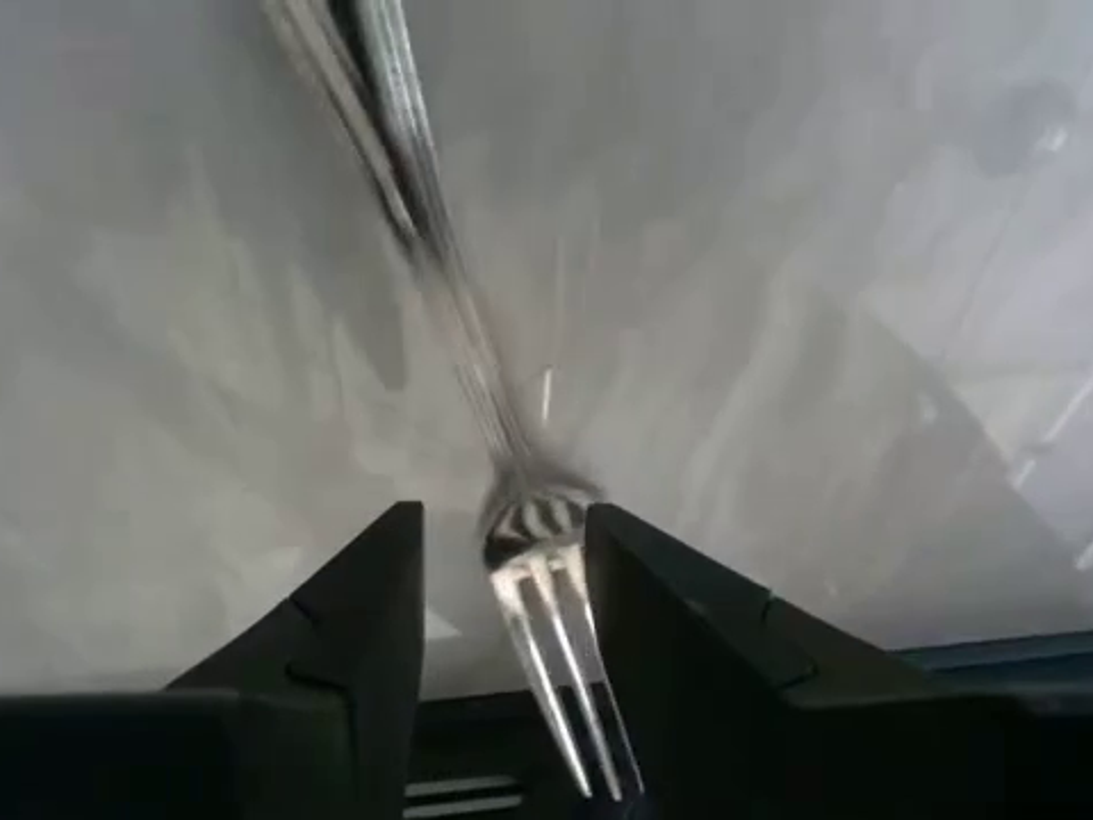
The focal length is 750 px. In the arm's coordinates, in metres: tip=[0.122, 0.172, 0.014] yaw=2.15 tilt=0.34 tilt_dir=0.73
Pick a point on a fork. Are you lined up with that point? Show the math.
Fork: at (456, 320)
Going straight down, the gripper lands at: (512, 440)
Error right in the picture ≈ -0.009 m
Error up in the picture ≈ 0.024 m
Picture right, in the arm's axes = (cos(yaw), sin(yaw)) = (cos(2.15), sin(2.15)) = (-0.547, 0.837)
Picture up, in the arm's axes = (-sin(yaw), cos(yaw)) = (-0.837, -0.547)
Move = error right * picture right + error up * picture up = -0.009 * (-0.547, 0.837) + 0.024 * (-0.837, -0.547) = (-0.015, -0.021) m
Goal = tip + move = (0.122, 0.172) + (-0.015, -0.021) = (0.107, 0.151) m
Length of the move = sqrt((-0.015)^2 + (-0.021)^2) = 0.026 m
Lined up (within 0.02 m)? 0.026 >= 0.02, so no
